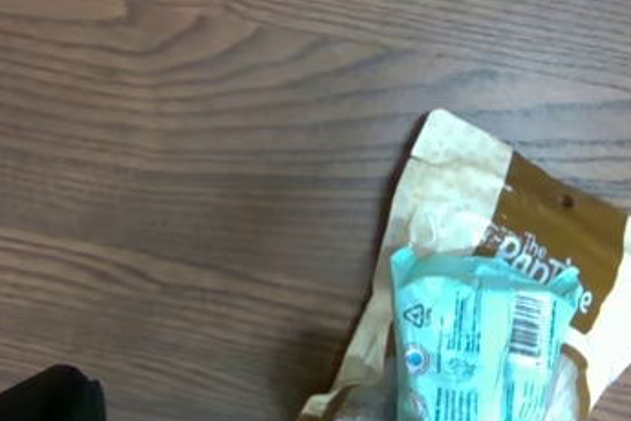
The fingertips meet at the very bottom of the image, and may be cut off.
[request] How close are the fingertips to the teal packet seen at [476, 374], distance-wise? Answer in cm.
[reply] 15.4 cm
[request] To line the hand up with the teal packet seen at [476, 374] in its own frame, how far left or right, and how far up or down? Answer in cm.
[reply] 4.0 cm to the right and 9.9 cm down
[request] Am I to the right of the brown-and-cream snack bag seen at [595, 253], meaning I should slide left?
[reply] no
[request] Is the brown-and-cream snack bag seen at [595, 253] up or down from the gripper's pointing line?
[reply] down
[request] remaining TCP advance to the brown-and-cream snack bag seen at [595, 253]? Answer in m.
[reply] 0.160 m
